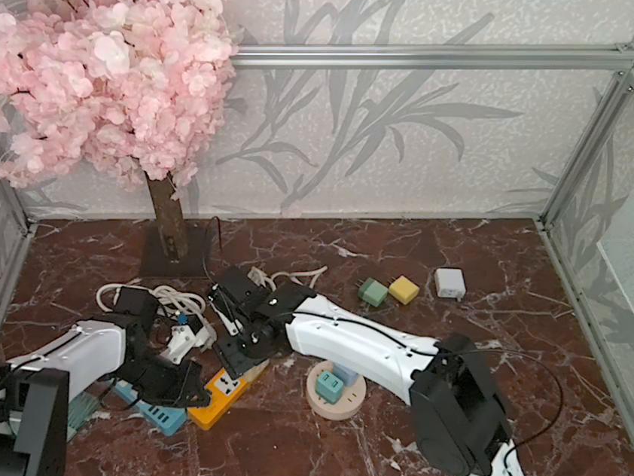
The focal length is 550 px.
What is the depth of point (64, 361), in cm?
56.2
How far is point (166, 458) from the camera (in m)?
0.892
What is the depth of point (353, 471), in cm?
87.9
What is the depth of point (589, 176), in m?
1.139
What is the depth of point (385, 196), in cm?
123.7
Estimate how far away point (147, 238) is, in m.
1.190
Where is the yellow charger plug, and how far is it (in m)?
(401, 288), 1.093 m
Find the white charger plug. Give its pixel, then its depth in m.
(449, 284), 1.093 m
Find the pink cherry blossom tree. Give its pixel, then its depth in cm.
(110, 51), 59.6 cm
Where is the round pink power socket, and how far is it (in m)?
(331, 398), 0.906 m
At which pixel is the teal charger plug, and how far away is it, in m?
(328, 386), 0.893 m
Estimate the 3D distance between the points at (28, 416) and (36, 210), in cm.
85.5
